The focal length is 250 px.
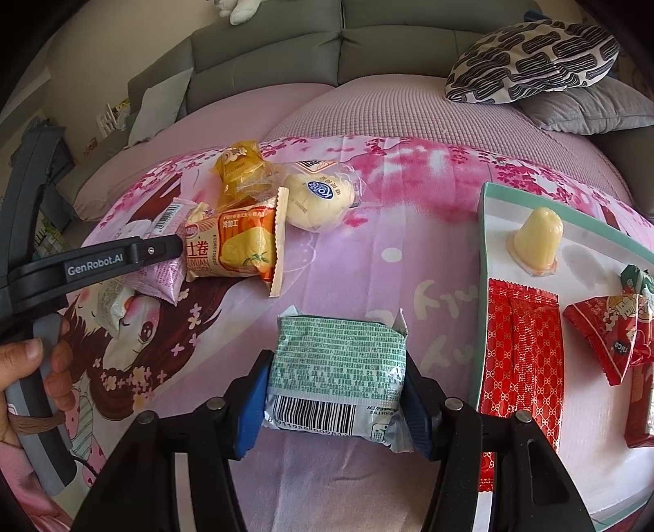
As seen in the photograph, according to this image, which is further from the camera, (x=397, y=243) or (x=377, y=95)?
(x=377, y=95)

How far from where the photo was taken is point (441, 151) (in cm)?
22.8

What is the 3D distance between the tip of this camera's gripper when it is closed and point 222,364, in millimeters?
71

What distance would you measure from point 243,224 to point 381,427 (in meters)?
0.133

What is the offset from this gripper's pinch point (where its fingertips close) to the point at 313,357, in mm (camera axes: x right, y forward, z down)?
(-9, -29, -9)

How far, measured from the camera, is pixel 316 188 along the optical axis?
0.149 metres

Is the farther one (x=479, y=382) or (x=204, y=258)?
(x=204, y=258)

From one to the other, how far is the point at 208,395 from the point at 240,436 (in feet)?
0.276

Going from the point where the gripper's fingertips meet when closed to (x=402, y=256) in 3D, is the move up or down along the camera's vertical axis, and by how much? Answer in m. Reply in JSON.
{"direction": "up", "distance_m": 0.059}

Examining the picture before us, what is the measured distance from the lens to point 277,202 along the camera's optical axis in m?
0.146

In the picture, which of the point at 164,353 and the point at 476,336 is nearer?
the point at 476,336

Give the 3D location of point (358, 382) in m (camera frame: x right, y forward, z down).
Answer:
(0.010, 0.092, 0.036)

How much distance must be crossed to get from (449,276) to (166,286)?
20.5 cm

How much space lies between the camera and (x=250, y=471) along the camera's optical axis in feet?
0.342

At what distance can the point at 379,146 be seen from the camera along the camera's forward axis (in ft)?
0.826

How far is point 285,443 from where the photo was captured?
11.2cm

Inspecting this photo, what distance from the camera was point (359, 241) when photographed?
17.7 cm

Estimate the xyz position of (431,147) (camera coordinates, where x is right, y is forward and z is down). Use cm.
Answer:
(11.3, 23.6, -16.0)

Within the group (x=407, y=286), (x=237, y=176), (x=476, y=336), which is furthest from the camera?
(x=237, y=176)

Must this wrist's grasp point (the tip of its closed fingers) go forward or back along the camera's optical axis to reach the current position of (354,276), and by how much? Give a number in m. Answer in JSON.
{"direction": "forward", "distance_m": 0.032}

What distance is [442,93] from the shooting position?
0.329 metres

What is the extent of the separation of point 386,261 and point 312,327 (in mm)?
79

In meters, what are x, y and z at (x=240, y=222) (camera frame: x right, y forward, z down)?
(-0.057, 0.146, -0.042)

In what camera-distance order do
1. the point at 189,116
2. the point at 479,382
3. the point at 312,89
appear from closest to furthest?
1. the point at 479,382
2. the point at 312,89
3. the point at 189,116

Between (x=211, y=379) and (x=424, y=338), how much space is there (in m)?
0.130

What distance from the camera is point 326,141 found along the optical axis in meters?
0.279

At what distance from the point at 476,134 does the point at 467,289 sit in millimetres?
270
